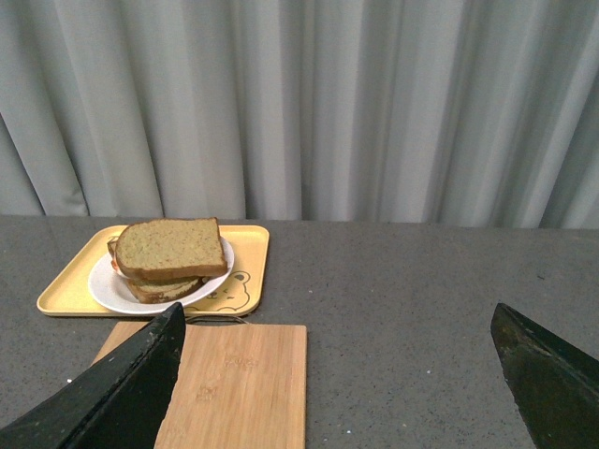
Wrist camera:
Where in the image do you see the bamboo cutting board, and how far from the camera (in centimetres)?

column 234, row 383, 39.3 cm

